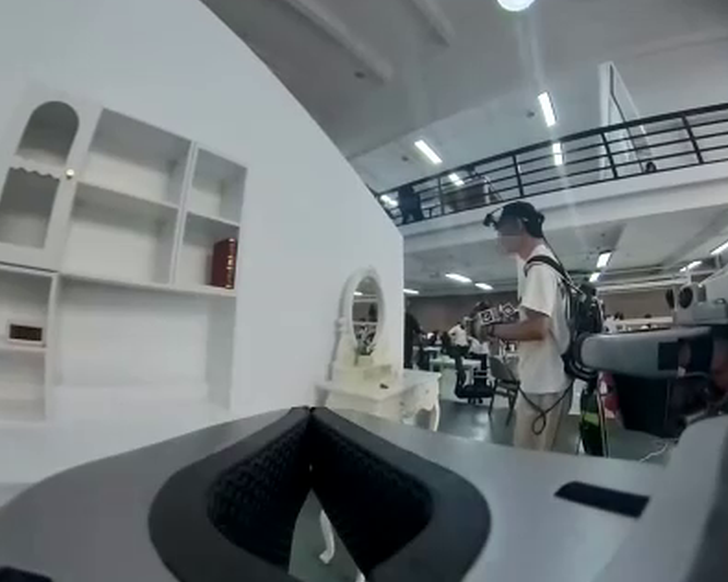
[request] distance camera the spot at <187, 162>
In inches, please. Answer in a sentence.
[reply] The camera sees the spot at <187, 162> at a depth of 37.5 in.
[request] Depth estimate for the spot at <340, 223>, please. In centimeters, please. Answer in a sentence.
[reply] The distance from the camera to the spot at <340, 223> is 212.4 cm.
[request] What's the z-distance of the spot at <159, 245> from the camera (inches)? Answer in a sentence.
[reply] The camera is separated from the spot at <159, 245> by 40.9 in.
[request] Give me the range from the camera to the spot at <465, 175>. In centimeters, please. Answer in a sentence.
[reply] The distance between the lens and the spot at <465, 175> is 463.4 cm.
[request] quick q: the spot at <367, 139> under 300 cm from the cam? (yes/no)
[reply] No.
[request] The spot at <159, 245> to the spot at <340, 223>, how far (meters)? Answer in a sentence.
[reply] The spot at <340, 223> lies at a distance from the spot at <159, 245> of about 1.353 m.
